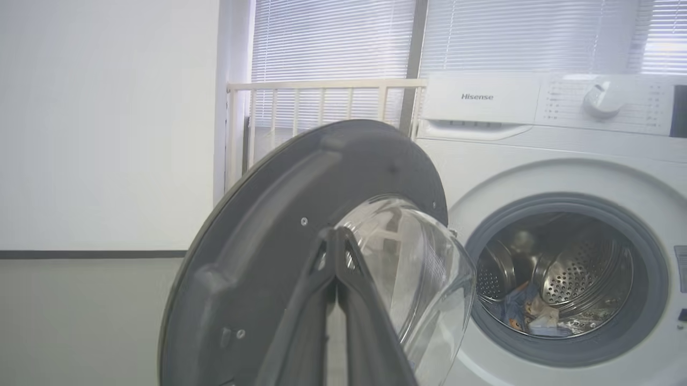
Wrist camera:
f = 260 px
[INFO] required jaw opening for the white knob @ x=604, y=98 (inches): 2.1
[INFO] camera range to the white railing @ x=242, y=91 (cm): 194.9
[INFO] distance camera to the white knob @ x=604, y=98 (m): 0.394
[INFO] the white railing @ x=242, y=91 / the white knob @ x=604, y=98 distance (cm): 207.6
